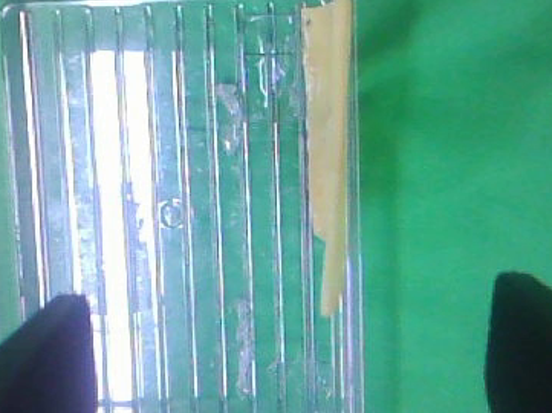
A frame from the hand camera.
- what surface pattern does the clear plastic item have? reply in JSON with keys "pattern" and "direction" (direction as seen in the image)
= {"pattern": "parallel ridges", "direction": "roughly vertical"}
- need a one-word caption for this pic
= Tray
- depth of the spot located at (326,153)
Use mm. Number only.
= 267
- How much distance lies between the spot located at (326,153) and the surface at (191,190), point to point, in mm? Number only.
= 52
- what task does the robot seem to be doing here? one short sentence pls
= The gripper seems to be handling a thin tan strip at the edge of a clear ridged tray.
